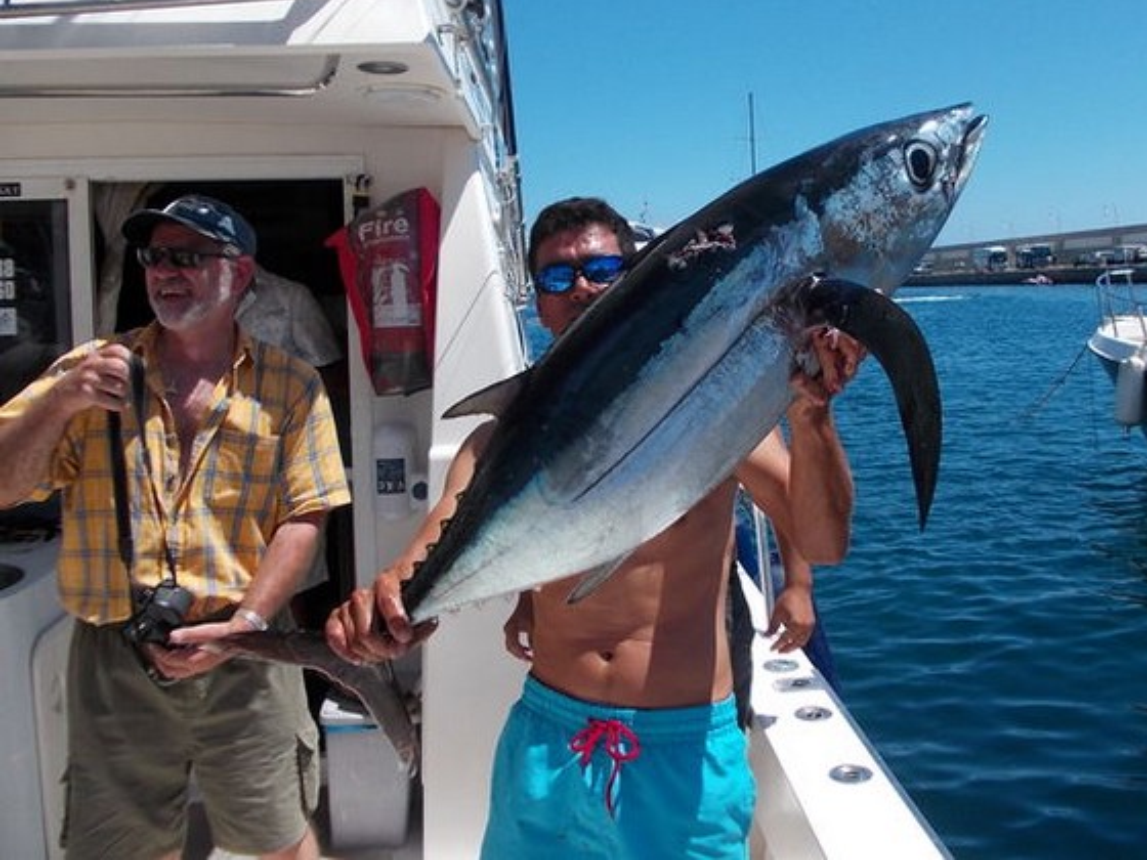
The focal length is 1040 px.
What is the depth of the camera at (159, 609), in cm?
188.0
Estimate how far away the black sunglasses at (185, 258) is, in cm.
199.0
